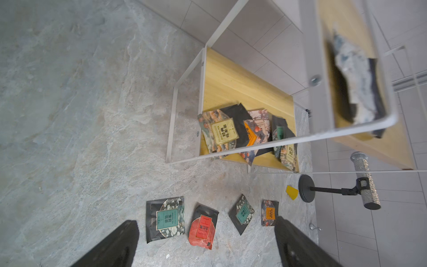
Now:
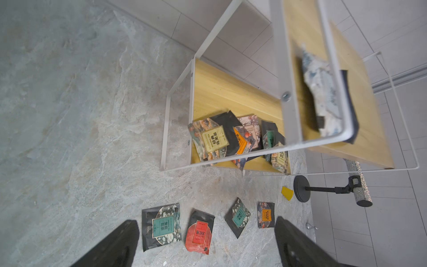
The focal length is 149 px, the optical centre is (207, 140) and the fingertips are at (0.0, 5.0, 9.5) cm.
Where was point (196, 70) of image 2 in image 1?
[207, 59]
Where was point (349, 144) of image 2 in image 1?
[375, 138]
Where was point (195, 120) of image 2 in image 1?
[205, 111]
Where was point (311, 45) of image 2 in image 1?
[341, 27]
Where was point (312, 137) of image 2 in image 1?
[343, 126]
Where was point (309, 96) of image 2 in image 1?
[339, 81]
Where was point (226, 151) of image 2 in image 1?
[236, 144]
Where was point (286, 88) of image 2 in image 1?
[315, 72]
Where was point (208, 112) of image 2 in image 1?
[218, 103]
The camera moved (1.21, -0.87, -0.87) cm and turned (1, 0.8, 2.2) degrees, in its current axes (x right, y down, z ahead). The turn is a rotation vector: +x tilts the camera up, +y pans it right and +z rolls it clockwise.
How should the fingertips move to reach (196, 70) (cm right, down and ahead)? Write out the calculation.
Match in image 1: (207, 59)
Lens distortion: small
Without the rotation = (207, 59) rotated by (-1, -0.8, -2.2) degrees = (202, 62)
Shift in y = 62 − 70 = -8 px, too small to triangulate
Estimated depth ≈ 27.9 cm
Right of the camera ≈ -2.1 cm
Down from the camera ≈ -12.3 cm
Offset = (right, down, depth) − fingertips = (-2.1, -12.3, 27.9) − (0.0, 5.0, 9.5) = (-2.1, -17.3, 18.4) cm
Between the fingers? no
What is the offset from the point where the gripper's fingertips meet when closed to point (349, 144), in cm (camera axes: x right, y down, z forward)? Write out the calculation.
Match in image 1: (375, 138)
Lens distortion: small
Without the rotation = (375, 138) rotated by (-1, -0.8, -2.2) degrees = (370, 134)
Shift in x = 370 − 349 = 21 px
Pixels from centre = 370 − 207 = 163 px
Depth = (focal length × move right − pixels from centre × move ahead) / shift = (149 × 1.21 − 163 × (-0.87)) / 21 = (180.29 − (-141.81)) / 21 = 322.1 / 21 = 15.3 cm
Right of the camera = (x − centre x) × depth / focal length = (349 − 207) × 15.3 / 149 = 14.6 cm
Down from the camera = (y − centre y) × depth / focal length = (144 − 140) × 15.3 / 149 = 0.4 cm
Offset = (right, down, depth) − fingertips = (14.6, 0.4, 15.3) − (0.0, 5.0, 9.5) = (14.6, -4.6, 5.8) cm
Between the fingers? no
